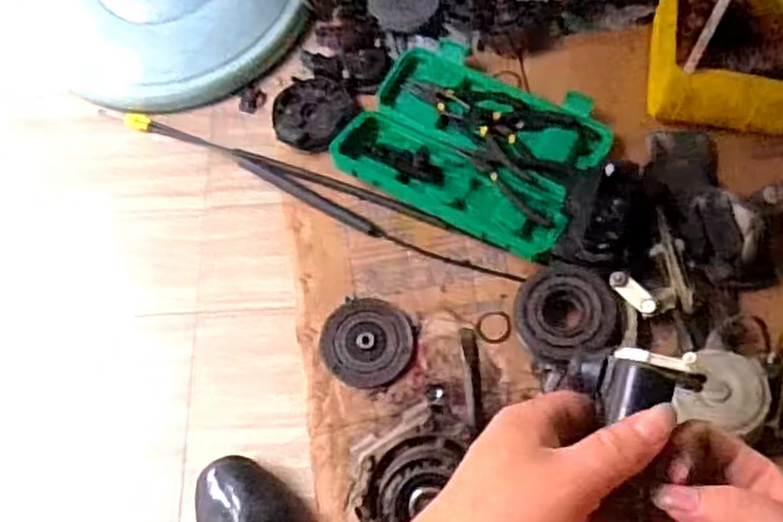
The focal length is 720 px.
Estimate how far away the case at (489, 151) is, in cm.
89.7
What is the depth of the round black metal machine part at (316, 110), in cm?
93.2
